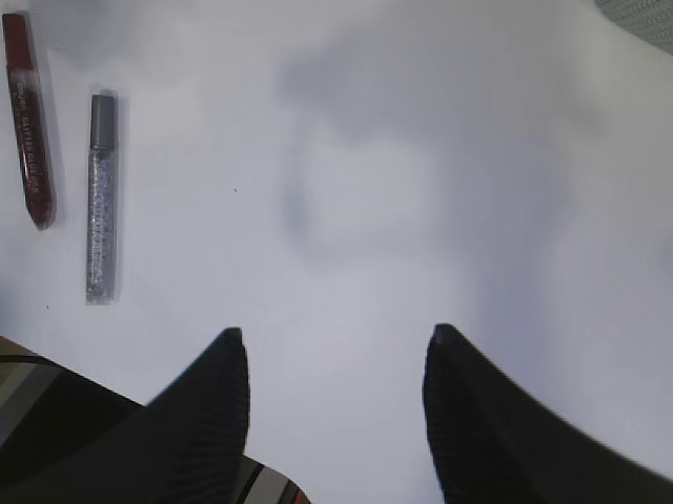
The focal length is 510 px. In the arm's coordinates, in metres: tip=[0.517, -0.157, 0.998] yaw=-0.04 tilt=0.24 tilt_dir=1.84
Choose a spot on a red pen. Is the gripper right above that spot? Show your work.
Red pen: pixel (22, 74)
Where the gripper would land: (351, 208)
Offset right in the picture ≈ -0.197 m
Offset up in the picture ≈ 0.081 m
Picture right, in the arm's axes = (cos(yaw), sin(yaw)) = (cos(-0.04), sin(-0.04)) = (0.999, -0.040)
Picture up, in the arm's axes = (-sin(yaw), cos(yaw)) = (0.040, 0.999)
Move = offset right × picture right + offset up × picture up = -0.197 × (0.999, -0.040) + 0.081 × (0.040, 0.999) = (-0.194, 0.089) m
New position = tip + move = (0.517, -0.157) + (-0.194, 0.089) = (0.323, -0.068) m
Length of the move = √((-0.194)² + 0.089²) = 0.213 m
Lined up (within 0.02 m)? 0.213 ≥ 0.02, so no
